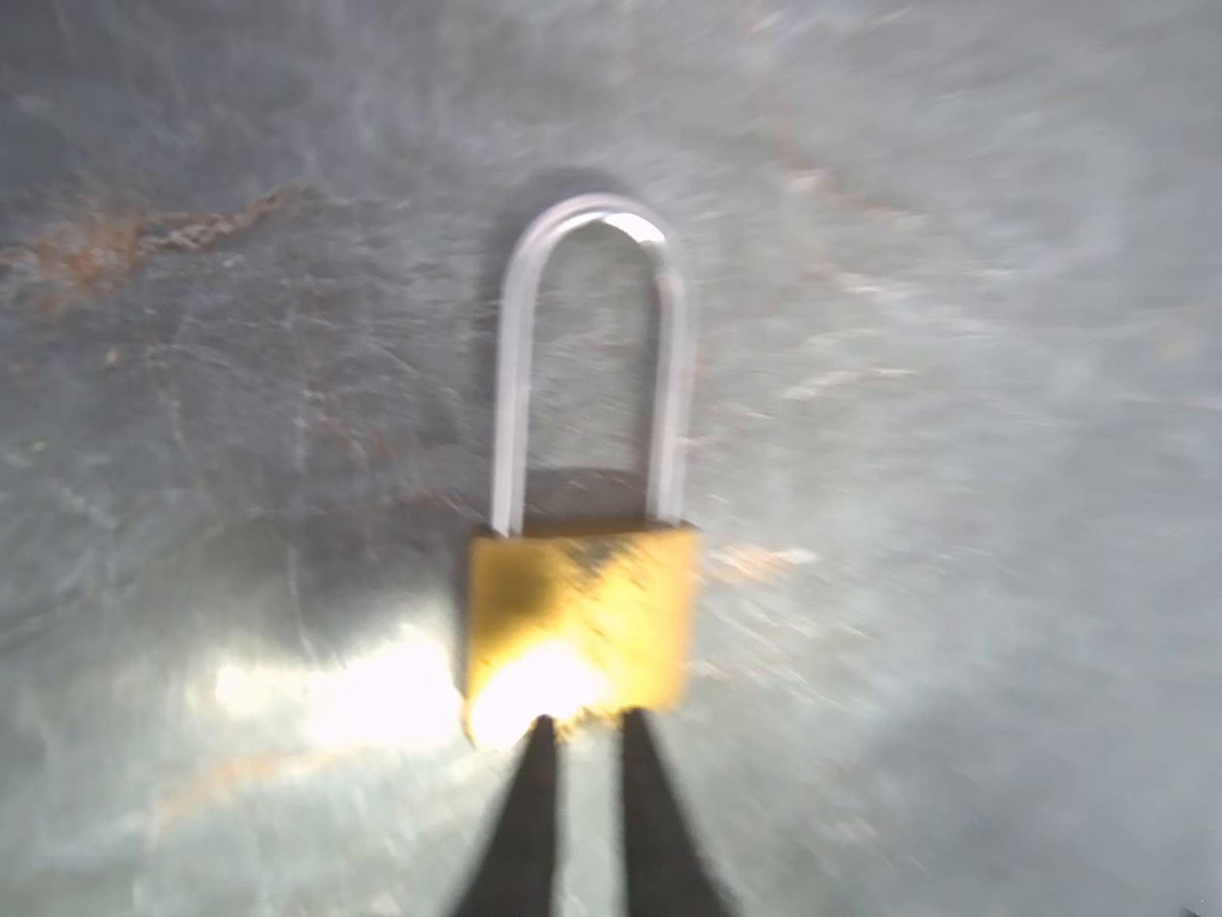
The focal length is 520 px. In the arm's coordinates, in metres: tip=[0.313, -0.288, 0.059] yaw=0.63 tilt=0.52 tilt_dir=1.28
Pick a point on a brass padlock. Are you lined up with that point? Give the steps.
Brass padlock: pixel (580, 620)
Spot straight below the gripper: (525, 670)
Gap right in the image: about 0.013 m
Gap up in the image: about 0.011 m
Image right, in the arm's axes = (cos(yaw), sin(yaw)) = (cos(0.63), sin(0.63)) = (0.808, 0.589)
Image up, in the arm's axes = (-sin(yaw), cos(yaw)) = (-0.589, 0.808)
Move = gap right * image right + gap up * image up = 0.013 * (0.808, 0.589) + 0.011 * (-0.589, 0.808) = (0.004, 0.017) m
New position = tip + move = (0.313, -0.288) + (0.004, 0.017) = (0.317, -0.271) m
Length of the move = sqrt(0.004^2 + 0.017^2) = 0.017 m
Lined up (within 0.02 m)? 0.017 < 0.02, so yes
